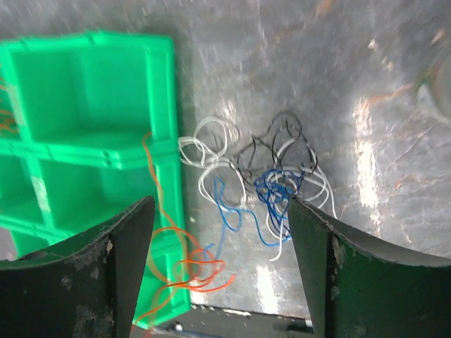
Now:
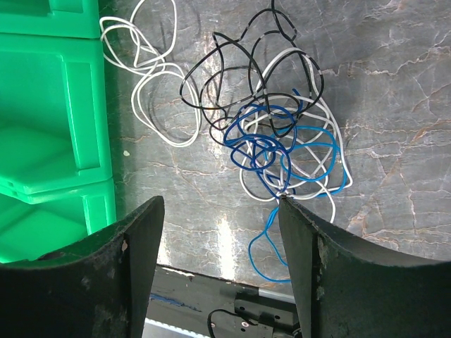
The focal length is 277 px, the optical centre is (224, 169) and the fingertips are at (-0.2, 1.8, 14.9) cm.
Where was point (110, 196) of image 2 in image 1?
[183, 252]
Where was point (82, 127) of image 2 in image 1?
[168, 205]
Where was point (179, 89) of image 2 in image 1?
[229, 173]
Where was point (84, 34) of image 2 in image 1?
[170, 151]
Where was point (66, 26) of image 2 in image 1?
[161, 148]
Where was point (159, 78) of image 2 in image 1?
[216, 169]
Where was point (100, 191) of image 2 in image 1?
[177, 249]
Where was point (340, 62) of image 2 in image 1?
[332, 147]
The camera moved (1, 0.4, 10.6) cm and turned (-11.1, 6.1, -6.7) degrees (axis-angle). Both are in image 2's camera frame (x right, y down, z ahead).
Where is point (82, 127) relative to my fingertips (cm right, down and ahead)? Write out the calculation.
Match in image 1: (168, 205)
Lens distortion: small
With the camera's turn undone = (168, 205) rotated by (11.1, -6.1, 6.7) degrees = (136, 143)
Shift in x = 136 - 82 = 54 px
Pixels from centre = 136 - 224 = -88 px
Depth = (focal length × move right - pixels from centre × move ahead) / shift = (277 × 1 - (-88) × 10.6) / 54 = (277 - (-932.8)) / 54 = 1209.8 / 54 = 22.4 cm
Right of the camera ≈ -11.6 cm
Down from the camera ≈ -3.5 cm
Offset = (right, down, depth) - fingertips = (-11.6, -3.5, 22.4) - (-0.2, 1.8, 14.9) = (-11.4, -5.3, 7.5) cm
Between the fingers? no
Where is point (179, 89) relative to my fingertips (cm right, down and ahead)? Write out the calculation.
Match in image 1: (229, 173)
Lens distortion: small
With the camera's turn undone = (229, 173) rotated by (11.1, -6.1, 6.7) degrees = (202, 118)
Shift in y = 118 - 89 = 29 px
Pixels from centre = 118 - 169 = -51 px
Depth = (focal length × move down - pixels from centre × move ahead) / shift = (277 × 0.4 - (-51) × 10.6) / 29 = (110.8 - (-540.6)) / 29 = 651.4 / 29 = 22.5 cm
Right of the camera = (x - centre x) × depth / focal length = (179 - 224) × 22.5 / 277 = -3.7 cm
Down from the camera = (y - centre y) × depth / focal length = (89 - 169) × 22.5 / 277 = -6.5 cm
Offset = (right, down, depth) - fingertips = (-3.7, -6.5, 22.5) - (-0.2, 1.8, 14.9) = (-3.5, -8.3, 7.6) cm
Between the fingers? no
